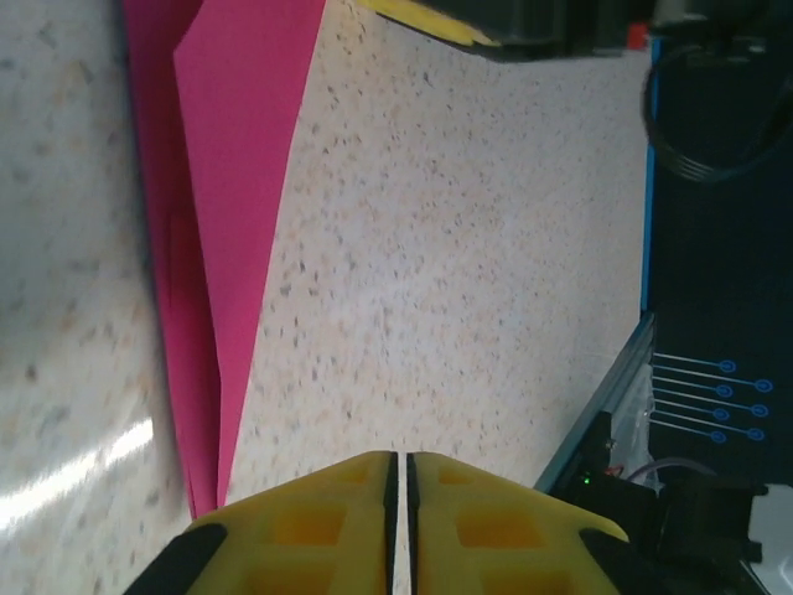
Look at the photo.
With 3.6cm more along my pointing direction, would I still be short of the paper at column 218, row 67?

Yes

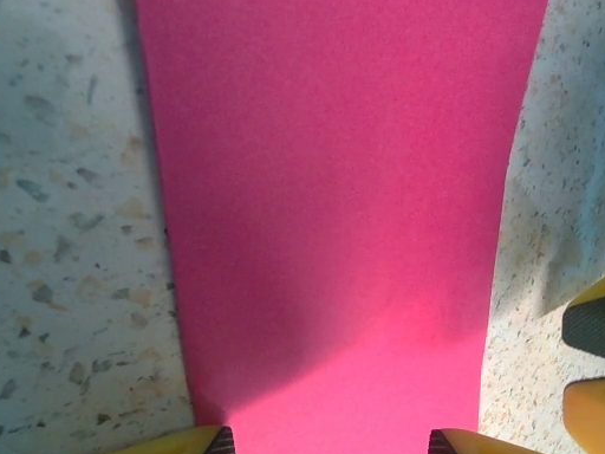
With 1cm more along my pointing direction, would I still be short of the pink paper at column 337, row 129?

Yes

